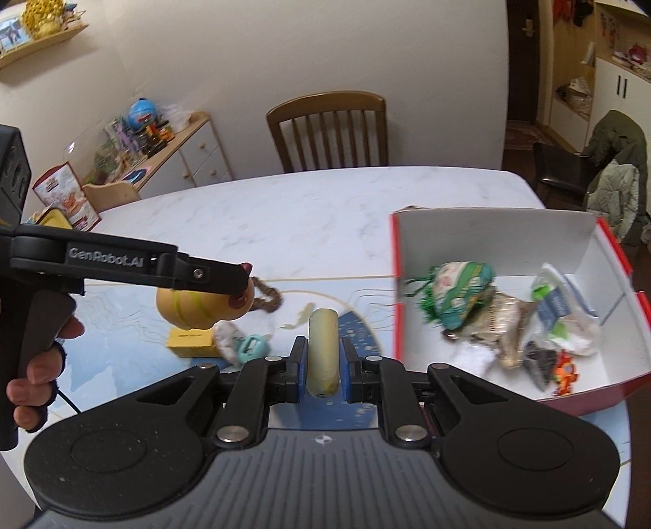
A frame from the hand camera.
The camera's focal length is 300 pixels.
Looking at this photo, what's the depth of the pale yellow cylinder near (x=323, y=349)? 13.5cm
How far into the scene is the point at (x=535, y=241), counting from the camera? 30.8cm
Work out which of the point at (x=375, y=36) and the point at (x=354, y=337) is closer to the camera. the point at (x=354, y=337)
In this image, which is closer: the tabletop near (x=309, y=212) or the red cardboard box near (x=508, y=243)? the red cardboard box
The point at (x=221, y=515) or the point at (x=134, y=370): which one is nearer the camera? the point at (x=221, y=515)
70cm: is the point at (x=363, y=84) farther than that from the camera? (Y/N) Y
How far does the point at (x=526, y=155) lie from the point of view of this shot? 191.2cm
